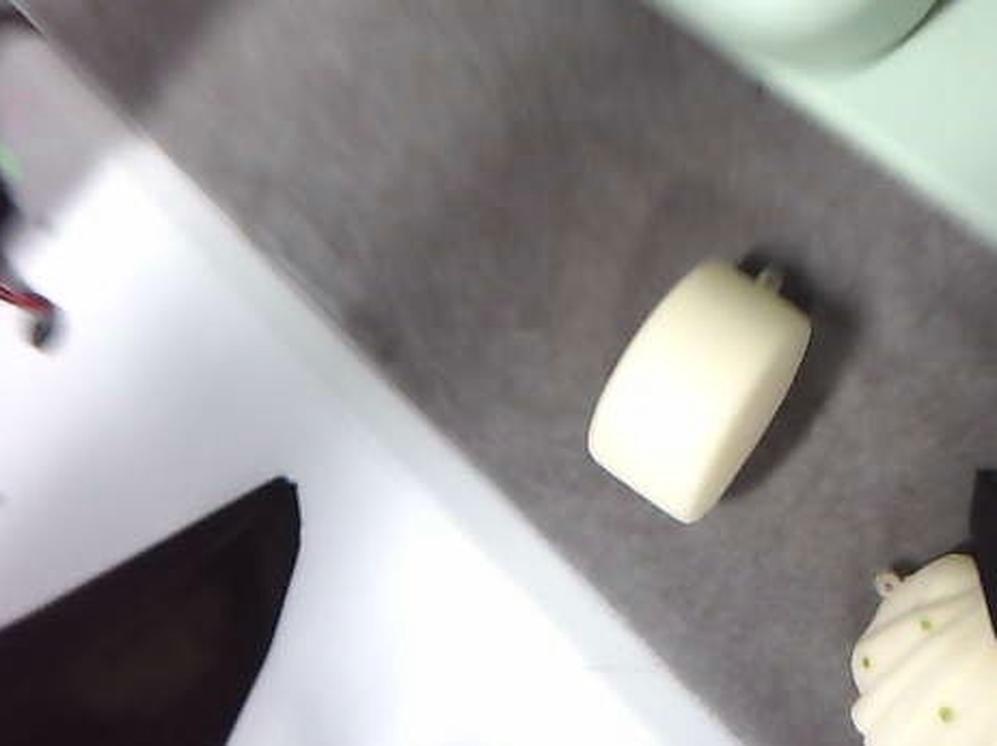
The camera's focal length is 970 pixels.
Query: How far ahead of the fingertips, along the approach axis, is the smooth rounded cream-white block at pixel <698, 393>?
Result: About 10.0 cm along the axis.
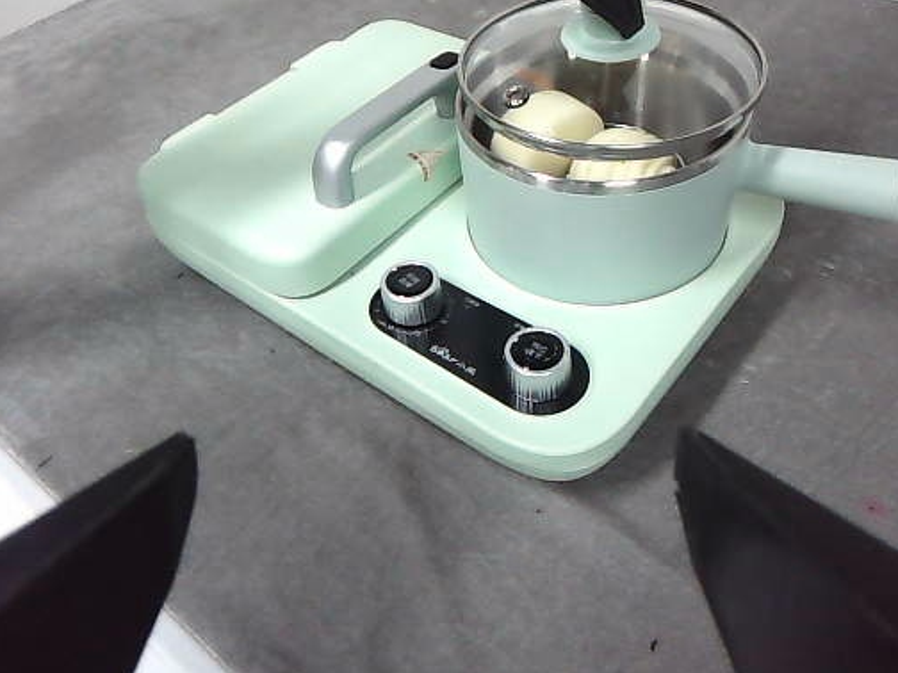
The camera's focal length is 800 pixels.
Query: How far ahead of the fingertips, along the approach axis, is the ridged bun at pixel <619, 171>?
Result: About 27.5 cm along the axis.
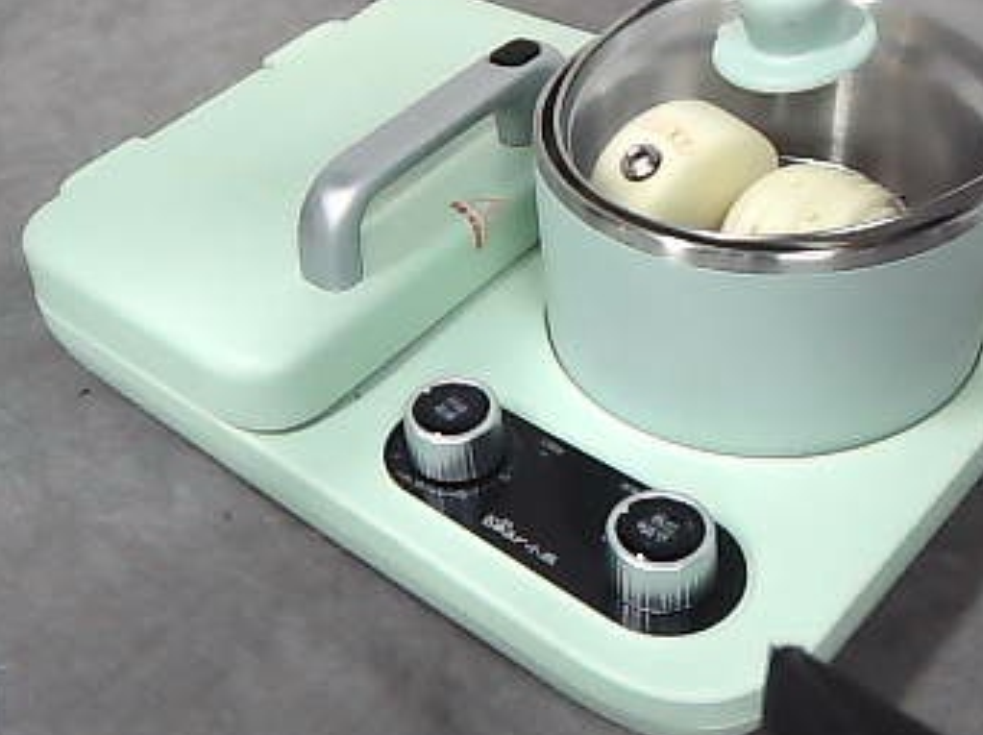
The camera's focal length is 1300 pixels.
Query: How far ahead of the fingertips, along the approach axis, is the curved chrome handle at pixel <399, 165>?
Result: About 36.2 cm along the axis.
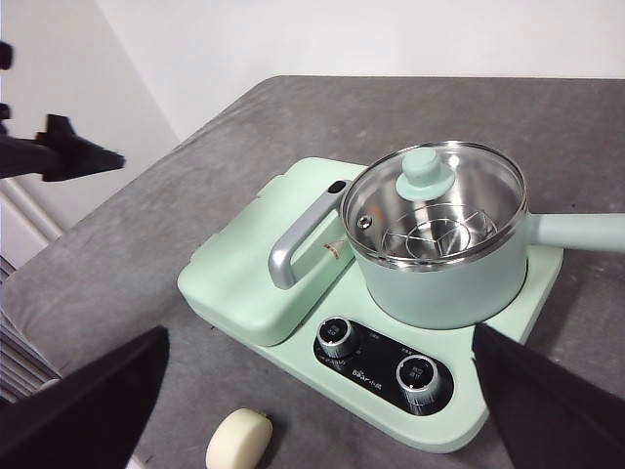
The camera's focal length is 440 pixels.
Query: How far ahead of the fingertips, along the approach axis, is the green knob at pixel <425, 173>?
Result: About 23.1 cm along the axis.
